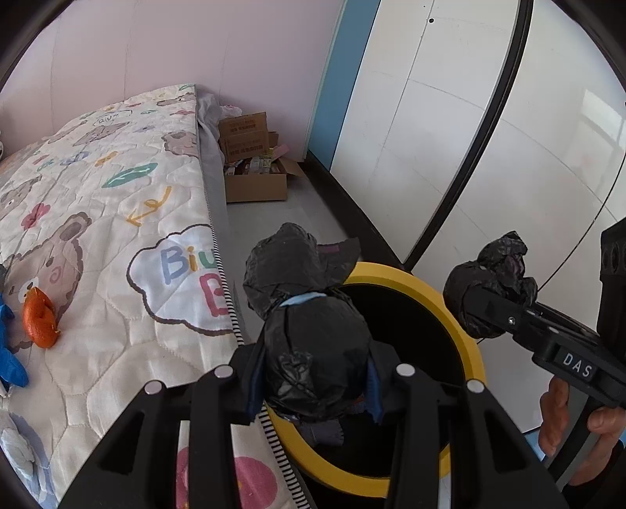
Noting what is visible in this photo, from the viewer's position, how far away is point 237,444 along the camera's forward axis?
0.12 metres

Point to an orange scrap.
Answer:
(39,319)

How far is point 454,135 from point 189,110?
890 millimetres

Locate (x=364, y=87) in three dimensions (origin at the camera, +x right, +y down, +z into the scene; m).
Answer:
(0.242, -0.832, 0.877)

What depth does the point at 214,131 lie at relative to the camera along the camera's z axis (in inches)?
28.88

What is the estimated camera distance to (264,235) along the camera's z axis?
44.98 inches

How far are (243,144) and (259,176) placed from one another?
207 millimetres

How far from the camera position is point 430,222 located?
0.73 m

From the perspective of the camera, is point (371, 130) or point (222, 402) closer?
point (222, 402)

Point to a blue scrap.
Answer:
[9, 361]

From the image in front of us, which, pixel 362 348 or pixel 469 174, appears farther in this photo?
pixel 469 174

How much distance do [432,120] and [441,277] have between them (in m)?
0.53

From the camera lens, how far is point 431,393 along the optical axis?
0.207ft

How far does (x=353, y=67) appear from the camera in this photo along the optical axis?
89.7 cm

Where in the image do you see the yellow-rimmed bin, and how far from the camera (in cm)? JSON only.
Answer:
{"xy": [458, 340], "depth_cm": 27.1}

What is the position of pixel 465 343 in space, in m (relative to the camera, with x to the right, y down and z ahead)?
(0.204, 0.103, 0.263)

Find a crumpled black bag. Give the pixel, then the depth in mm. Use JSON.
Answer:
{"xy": [496, 281], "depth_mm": 127}

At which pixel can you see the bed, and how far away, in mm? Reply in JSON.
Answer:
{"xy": [117, 235], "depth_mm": 214}

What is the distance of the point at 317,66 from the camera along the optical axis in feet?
3.61

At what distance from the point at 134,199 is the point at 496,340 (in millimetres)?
897

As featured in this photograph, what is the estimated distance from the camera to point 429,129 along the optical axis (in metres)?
0.64

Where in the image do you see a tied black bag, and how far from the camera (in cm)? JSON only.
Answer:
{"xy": [313, 352], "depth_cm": 8.2}

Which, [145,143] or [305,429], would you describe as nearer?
[305,429]
